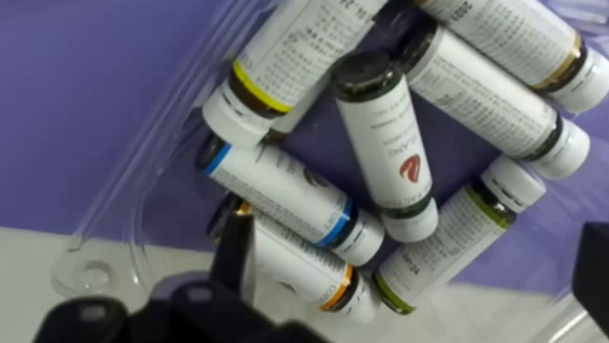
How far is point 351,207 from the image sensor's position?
0.767 ft

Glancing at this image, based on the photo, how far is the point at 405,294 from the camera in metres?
0.249

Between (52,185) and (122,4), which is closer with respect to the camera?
(122,4)

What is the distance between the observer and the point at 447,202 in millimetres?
244

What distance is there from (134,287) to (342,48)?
158 mm

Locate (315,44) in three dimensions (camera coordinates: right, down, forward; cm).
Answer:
(0.3, -3.7, 17.6)

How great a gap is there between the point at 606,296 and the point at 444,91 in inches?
3.39

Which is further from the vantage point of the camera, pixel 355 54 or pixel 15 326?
pixel 15 326

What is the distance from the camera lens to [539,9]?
0.195 meters

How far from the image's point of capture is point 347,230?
0.233 meters

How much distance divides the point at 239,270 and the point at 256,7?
0.120m

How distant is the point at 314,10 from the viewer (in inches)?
6.76

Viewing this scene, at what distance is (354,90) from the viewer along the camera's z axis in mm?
189

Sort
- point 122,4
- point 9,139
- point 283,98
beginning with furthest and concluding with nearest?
1. point 9,139
2. point 122,4
3. point 283,98

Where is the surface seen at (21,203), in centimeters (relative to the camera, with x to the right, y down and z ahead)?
(-11.9, 1.4, 25.4)

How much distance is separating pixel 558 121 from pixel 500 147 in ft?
0.071

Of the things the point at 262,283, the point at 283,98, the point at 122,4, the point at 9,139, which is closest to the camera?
the point at 283,98

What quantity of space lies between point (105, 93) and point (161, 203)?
0.169 feet

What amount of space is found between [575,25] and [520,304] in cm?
13.1

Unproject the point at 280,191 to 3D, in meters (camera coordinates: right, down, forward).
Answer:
(-0.009, 0.007, 0.223)

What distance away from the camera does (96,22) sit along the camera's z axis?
219 mm

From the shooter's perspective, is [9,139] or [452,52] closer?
[452,52]

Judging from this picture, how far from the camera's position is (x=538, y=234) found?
0.856 feet
